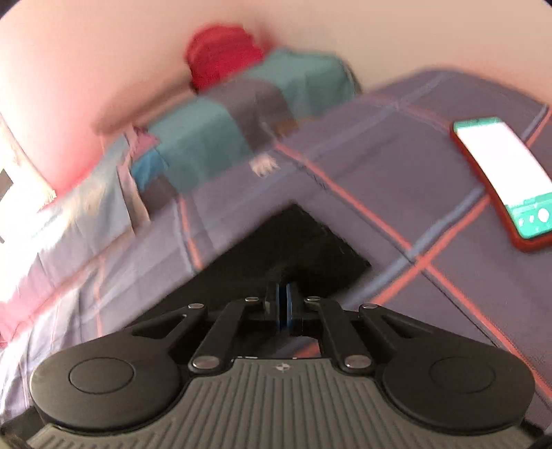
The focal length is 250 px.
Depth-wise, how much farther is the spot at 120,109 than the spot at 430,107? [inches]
20.4
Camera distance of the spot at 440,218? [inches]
6.7
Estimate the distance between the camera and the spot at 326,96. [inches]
25.5
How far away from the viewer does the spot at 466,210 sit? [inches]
6.5
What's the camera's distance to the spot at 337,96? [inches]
25.7
